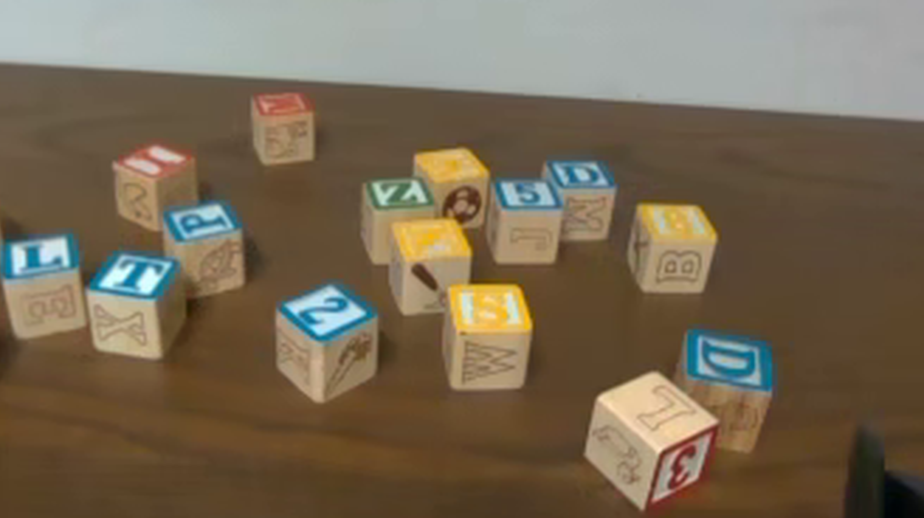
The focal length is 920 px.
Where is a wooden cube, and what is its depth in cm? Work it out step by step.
Pixel: (649, 449)
Edge pixels: (604, 395), (697, 482)
Size in pixels = √((697 - 604)² + (482 - 395)²) = 127 px
Real size ≈ 4.5 cm
Distance = focal length × real size / size in pixels = 920 × 4.5 / 127 = 32.6 cm
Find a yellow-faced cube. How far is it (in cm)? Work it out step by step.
Pixel: (674, 237)
Edge pixels: (629, 247), (714, 247)
Size in pixels = 714 - 629 = 85 px
Real size ≈ 3.7 cm
Distance = focal length × real size / size in pixels = 920 × 3.7 / 85 = 40.0 cm
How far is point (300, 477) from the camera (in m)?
0.32
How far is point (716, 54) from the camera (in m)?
0.59
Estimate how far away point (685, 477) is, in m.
0.32
